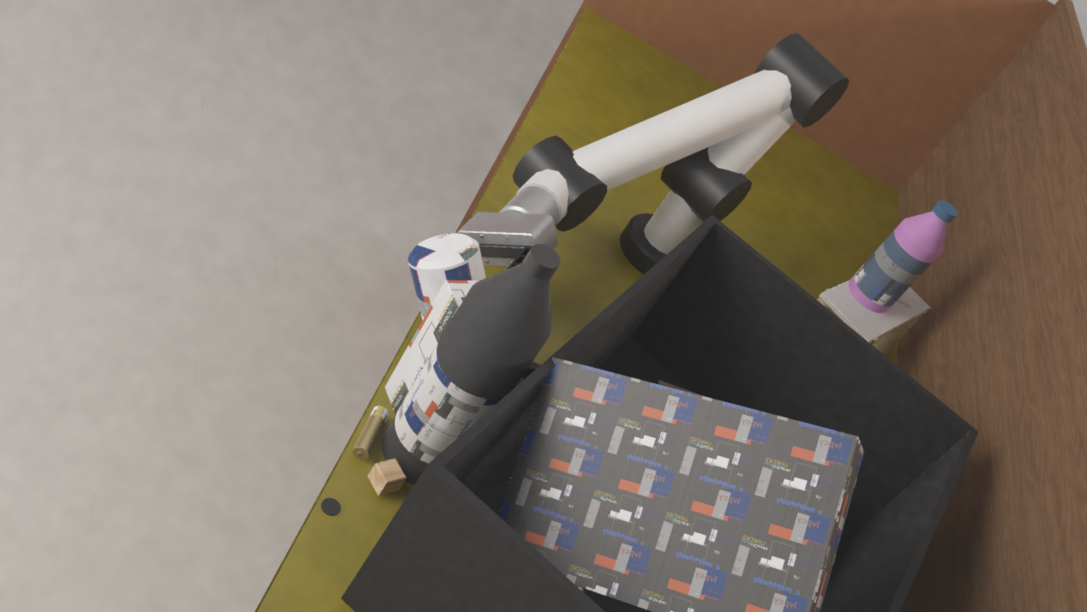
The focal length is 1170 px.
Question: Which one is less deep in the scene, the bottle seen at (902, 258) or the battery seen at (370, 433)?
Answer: the battery

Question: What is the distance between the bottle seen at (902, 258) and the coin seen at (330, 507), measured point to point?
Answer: around 88 cm

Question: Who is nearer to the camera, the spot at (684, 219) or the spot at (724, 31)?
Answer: the spot at (684, 219)

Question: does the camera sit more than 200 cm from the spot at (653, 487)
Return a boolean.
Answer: false

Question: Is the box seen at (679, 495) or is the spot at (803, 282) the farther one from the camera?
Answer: the spot at (803, 282)

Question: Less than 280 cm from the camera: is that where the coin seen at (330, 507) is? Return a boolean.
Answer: true

